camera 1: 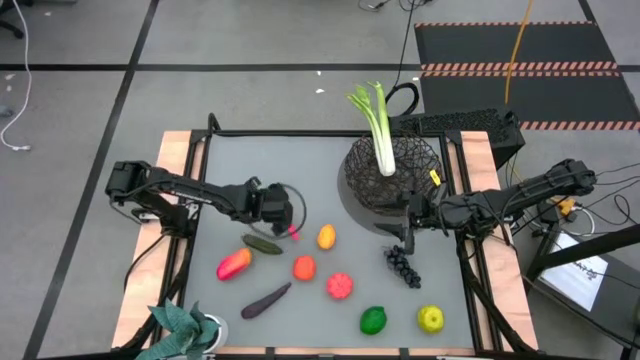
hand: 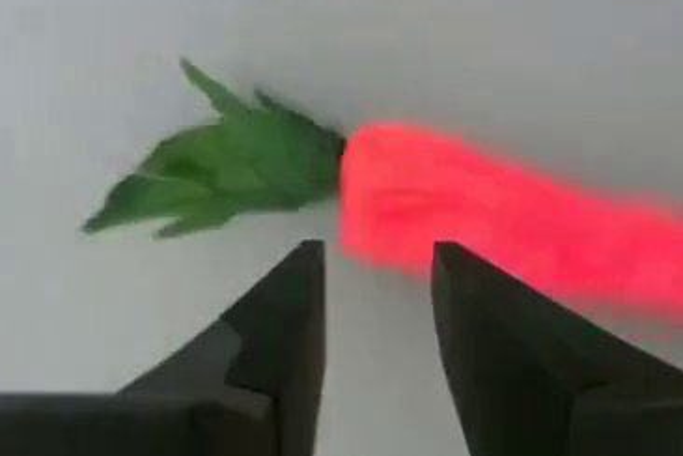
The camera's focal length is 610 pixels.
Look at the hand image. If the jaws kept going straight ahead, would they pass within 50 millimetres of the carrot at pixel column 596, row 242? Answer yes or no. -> no
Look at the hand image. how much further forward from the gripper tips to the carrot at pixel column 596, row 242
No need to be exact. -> 53 millimetres
